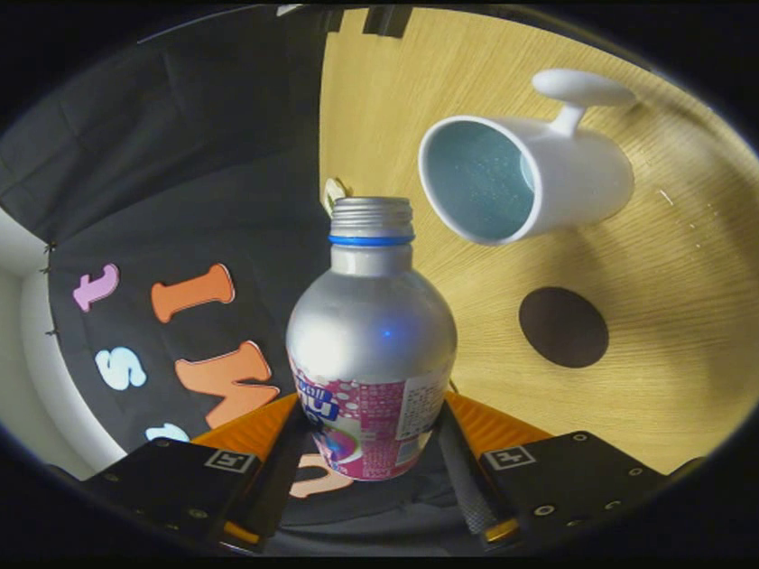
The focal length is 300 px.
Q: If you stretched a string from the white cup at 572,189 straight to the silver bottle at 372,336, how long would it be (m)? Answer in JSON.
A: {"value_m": 0.089}
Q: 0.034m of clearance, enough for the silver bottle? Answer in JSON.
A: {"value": false}
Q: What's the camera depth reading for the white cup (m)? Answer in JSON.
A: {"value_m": 0.075}
